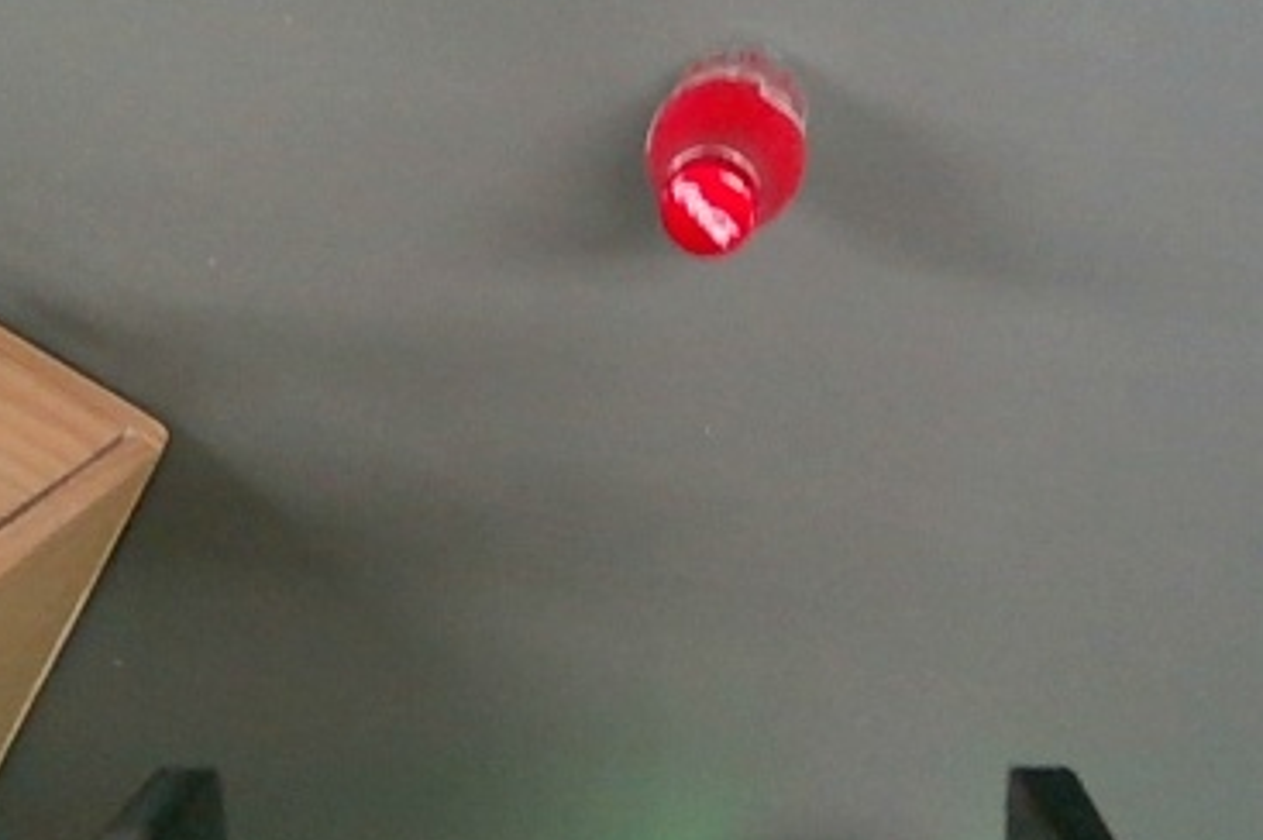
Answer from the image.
Operator: Work out how far the red cap at pixel x=710, y=201 is from the camera's viewpoint.
A: 0.359 m
B: 0.208 m
Robot: A
Operator: Could you tell me whether the red cap at pixel x=710, y=201 would fit into a gap 0.058 m wide?
A: Yes
B: No
Robot: A
